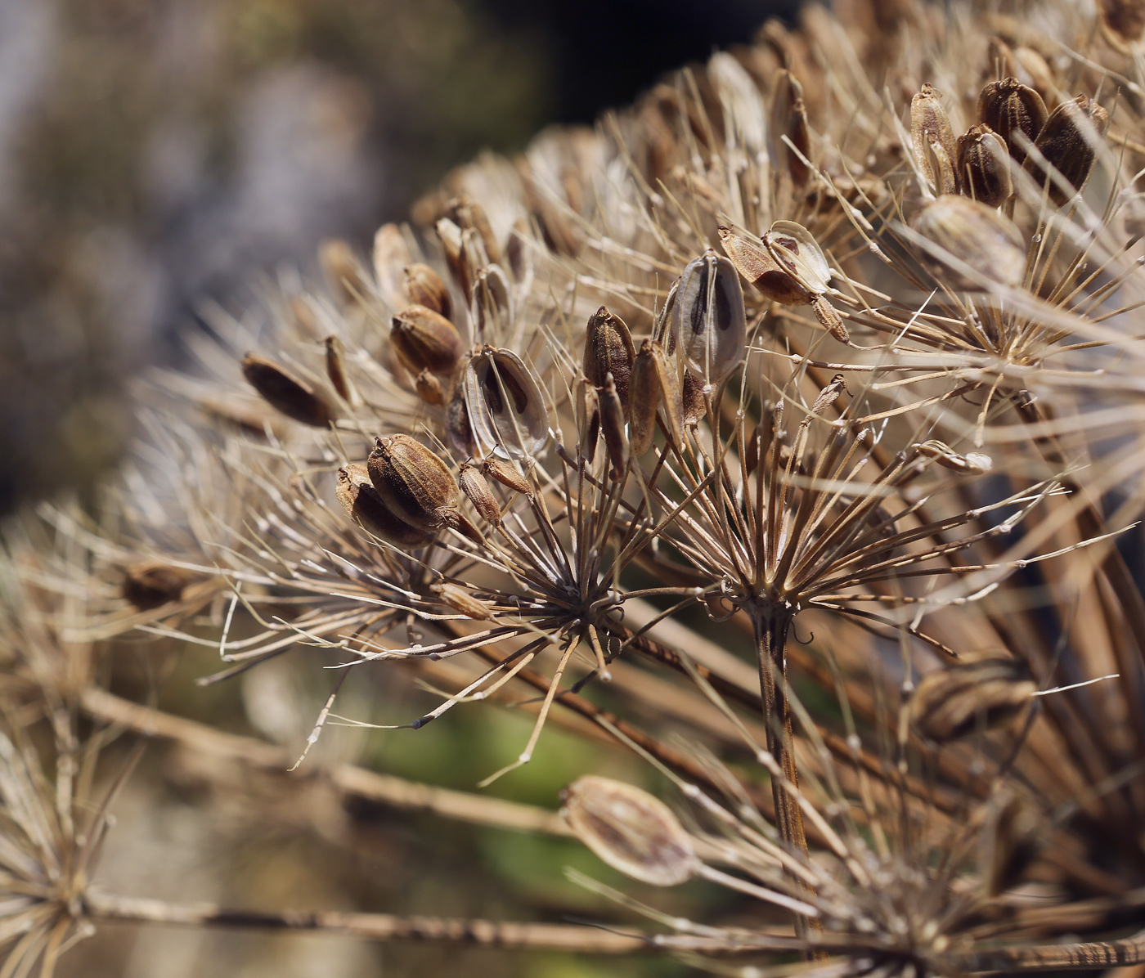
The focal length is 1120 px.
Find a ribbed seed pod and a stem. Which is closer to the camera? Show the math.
Ribbed seed pod: at (630, 831), depth ≈ 7.4 cm
Stem: at (368, 924), depth ≈ 10.1 cm
Comparison: 7.4 < 10.1
Closer: ribbed seed pod
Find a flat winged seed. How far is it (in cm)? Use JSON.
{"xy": [710, 317], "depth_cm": 7.7}
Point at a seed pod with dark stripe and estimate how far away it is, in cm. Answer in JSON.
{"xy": [1068, 146], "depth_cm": 7.8}
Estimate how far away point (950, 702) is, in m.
0.071
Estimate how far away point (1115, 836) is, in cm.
11.1
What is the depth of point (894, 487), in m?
0.079
